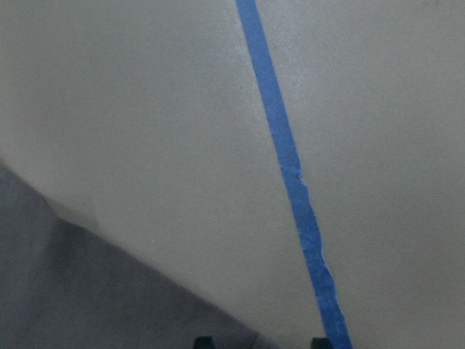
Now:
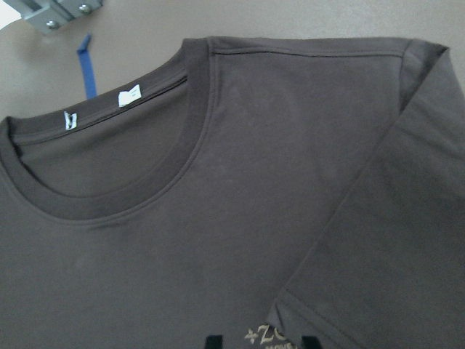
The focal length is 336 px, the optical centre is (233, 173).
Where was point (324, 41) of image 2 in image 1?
out of view
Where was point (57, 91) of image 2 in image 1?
out of view
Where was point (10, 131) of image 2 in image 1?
out of view
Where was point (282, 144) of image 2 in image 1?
out of view
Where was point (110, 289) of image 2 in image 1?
out of view
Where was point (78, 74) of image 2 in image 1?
out of view
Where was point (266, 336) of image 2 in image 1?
out of view
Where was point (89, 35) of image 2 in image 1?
out of view
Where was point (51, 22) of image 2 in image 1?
out of view
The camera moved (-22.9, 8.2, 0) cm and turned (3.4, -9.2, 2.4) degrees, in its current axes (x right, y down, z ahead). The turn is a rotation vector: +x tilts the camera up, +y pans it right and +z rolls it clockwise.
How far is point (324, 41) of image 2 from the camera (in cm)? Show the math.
Same point in image 1: out of view, so can't triangulate
Estimated depth ≈ 22.6 cm
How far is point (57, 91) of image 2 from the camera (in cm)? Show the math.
Same point in image 1: out of view, so can't triangulate
Estimated depth ≈ 27.9 cm
